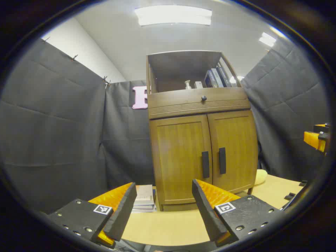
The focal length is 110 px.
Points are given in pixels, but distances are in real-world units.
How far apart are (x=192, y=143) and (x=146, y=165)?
21.21 inches

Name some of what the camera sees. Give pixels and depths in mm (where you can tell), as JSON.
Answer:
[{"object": "shoe cabinet", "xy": [201, 139], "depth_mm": 417}, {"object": "table", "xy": [166, 227]}]

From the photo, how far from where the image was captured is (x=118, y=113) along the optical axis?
0.842 meters

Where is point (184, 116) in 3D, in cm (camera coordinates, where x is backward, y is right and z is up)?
(-43.1, 6.5, 4.4)

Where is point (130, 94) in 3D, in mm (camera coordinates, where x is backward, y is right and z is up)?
(-868, -313, 300)

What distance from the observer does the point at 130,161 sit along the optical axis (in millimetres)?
802

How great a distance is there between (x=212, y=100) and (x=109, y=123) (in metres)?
0.776

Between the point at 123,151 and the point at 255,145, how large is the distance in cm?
87.1

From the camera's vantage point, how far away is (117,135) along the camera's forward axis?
81.7cm

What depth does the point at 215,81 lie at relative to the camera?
0.535 m

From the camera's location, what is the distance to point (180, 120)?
424 millimetres

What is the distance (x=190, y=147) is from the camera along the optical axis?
16.32 inches

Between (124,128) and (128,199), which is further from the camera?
(124,128)

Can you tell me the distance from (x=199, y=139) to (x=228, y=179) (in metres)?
0.255

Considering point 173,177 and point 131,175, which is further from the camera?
point 131,175

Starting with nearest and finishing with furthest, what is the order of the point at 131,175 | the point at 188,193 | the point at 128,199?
the point at 128,199 < the point at 188,193 < the point at 131,175

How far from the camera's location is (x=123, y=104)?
0.856m

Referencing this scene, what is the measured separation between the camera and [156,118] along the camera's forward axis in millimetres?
431
